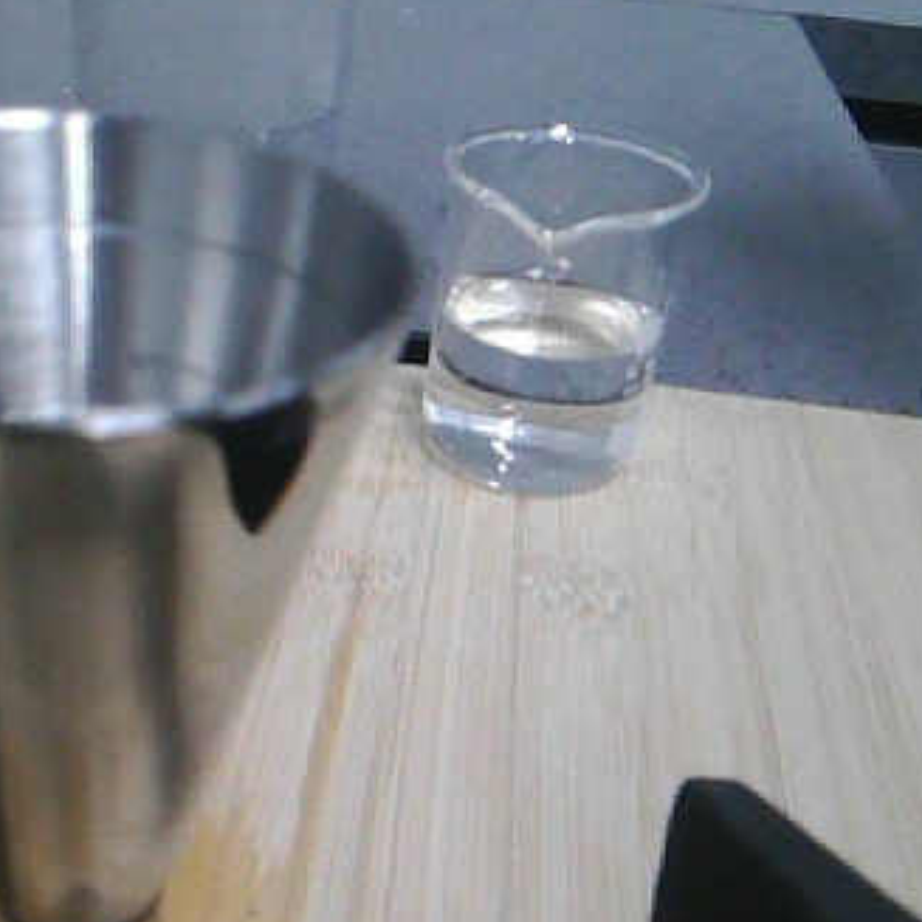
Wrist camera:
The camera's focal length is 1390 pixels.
the jigger at (46, 359) lateral offset: left 0.6 inches
gripper-frame up/down to the jigger at (46, 359): up 1.7 inches
